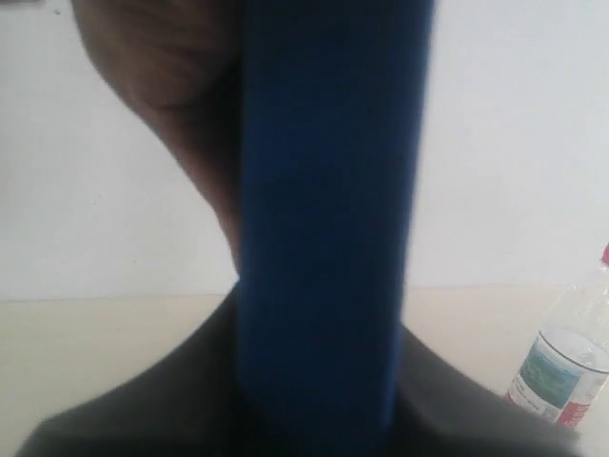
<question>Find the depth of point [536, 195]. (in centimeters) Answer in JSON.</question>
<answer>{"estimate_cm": 63.4}</answer>
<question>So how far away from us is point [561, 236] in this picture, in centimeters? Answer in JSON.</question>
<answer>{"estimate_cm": 68.8}</answer>
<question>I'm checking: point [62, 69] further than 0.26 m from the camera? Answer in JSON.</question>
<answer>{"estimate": true}</answer>
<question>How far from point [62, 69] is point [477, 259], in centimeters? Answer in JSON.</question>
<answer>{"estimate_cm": 55.6}</answer>
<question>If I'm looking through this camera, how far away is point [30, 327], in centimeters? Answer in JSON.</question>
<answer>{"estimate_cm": 44.6}</answer>
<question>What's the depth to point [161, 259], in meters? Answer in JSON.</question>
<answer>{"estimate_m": 0.519}</answer>
